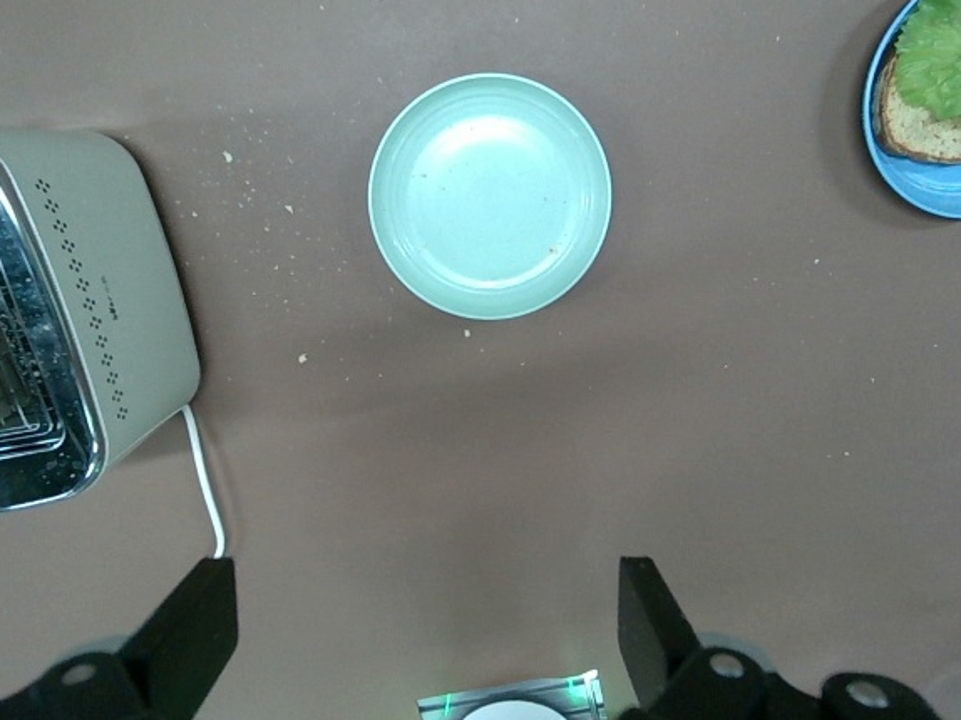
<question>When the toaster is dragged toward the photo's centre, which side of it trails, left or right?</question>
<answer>Left</answer>
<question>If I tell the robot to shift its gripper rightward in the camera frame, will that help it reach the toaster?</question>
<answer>No</answer>
